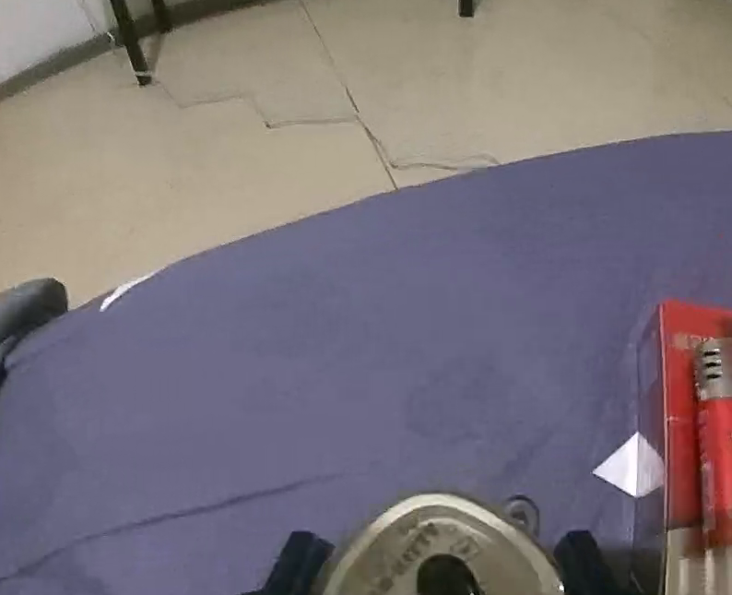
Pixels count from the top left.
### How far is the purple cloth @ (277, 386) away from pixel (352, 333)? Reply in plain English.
They're about 0.03 m apart.

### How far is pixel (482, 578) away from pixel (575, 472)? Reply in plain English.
They're about 0.05 m apart.

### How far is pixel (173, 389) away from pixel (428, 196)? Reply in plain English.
They're about 0.11 m apart.

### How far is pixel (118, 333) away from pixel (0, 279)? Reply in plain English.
They're about 1.04 m apart.

